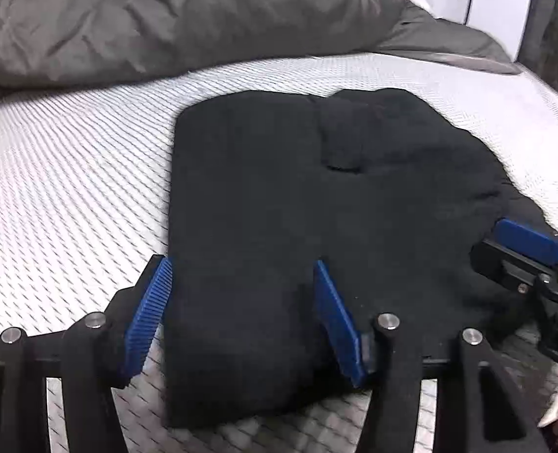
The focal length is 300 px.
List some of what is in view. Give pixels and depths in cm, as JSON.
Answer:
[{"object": "heaped grey duvet", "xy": [162, 3], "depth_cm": 34.2}, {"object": "white quilted mattress", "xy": [29, 194], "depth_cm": 21.2}]

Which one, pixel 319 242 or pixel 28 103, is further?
pixel 28 103

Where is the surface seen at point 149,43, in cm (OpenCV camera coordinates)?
(-18.8, -27.1, 36.0)

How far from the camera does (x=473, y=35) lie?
62.6 cm

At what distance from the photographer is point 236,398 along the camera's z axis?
0.12 meters

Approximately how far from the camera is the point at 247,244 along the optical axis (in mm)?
171

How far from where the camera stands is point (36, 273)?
0.17 metres

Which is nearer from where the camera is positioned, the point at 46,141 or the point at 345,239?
the point at 345,239

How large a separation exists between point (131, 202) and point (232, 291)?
13.4cm

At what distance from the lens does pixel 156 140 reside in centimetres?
28.5

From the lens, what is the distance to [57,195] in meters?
0.22

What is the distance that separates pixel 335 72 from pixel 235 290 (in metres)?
0.43

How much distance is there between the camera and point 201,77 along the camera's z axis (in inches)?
15.96

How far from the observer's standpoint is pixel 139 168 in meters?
0.25

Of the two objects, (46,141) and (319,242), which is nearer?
(319,242)

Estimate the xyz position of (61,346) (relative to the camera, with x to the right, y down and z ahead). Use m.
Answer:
(-0.060, 0.037, 0.065)

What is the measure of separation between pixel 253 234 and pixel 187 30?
376 millimetres

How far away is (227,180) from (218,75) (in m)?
0.29
